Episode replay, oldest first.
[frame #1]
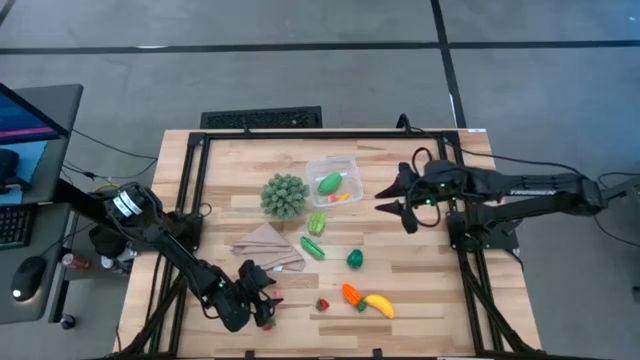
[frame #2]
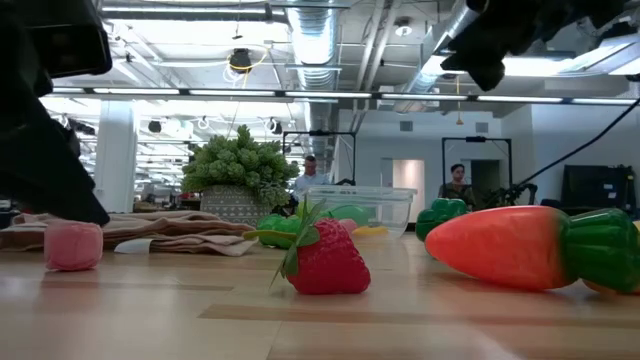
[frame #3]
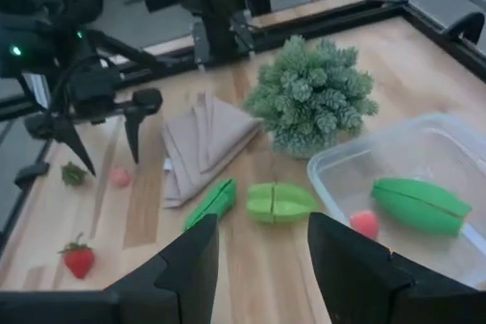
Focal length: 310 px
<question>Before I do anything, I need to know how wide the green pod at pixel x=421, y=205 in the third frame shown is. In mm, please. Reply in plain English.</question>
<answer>Measured across, the green pod at pixel x=421, y=205 in the third frame shown comes to 45 mm.</answer>
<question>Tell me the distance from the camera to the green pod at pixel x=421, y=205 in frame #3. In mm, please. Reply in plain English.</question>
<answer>The distance between the camera and the green pod at pixel x=421, y=205 in frame #3 comes out to 296 mm.</answer>
